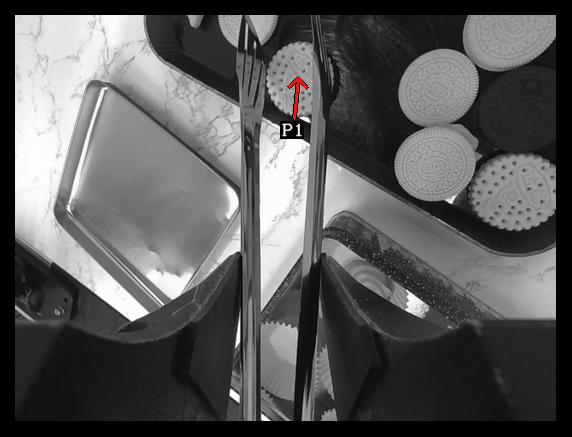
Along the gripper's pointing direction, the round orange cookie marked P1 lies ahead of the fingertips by 5.3 in.
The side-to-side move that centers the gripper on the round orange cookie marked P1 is 0.5 in to the right.
